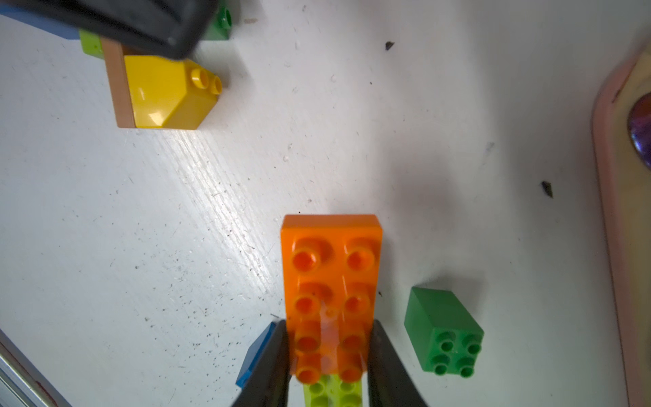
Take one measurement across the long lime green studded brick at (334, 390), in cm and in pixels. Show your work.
Physical size ~ 2.4 cm
Edge pixels: (303, 390), (362, 390)
Apparent size = 362 - 303 = 59 px
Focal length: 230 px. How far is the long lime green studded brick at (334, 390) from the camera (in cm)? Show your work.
Distance = focal length * physical size / apparent size = 230 * 2.4 / 59 = 9.4 cm
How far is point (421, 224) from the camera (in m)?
0.16
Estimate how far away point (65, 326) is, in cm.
18.3
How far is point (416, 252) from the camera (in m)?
0.17
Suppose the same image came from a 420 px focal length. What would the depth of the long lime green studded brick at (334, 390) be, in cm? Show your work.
Distance = focal length * physical size / apparent size = 420 * 2.4 / 59 = 17.1 cm
